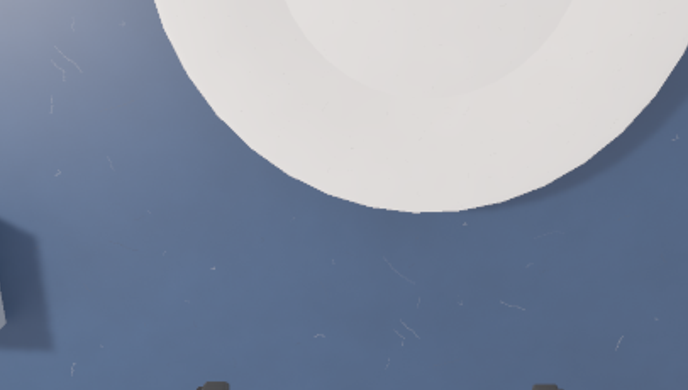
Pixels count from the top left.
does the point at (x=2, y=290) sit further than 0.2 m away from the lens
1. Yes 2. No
1. Yes

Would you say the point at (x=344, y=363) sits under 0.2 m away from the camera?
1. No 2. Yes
1. No

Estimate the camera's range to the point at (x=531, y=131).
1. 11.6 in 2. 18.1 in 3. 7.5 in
1. 11.6 in

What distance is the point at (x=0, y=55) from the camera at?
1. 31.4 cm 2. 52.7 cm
1. 31.4 cm

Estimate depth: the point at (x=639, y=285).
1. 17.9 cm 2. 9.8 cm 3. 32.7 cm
3. 32.7 cm

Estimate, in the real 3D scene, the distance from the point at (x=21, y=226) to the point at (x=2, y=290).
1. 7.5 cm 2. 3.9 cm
2. 3.9 cm

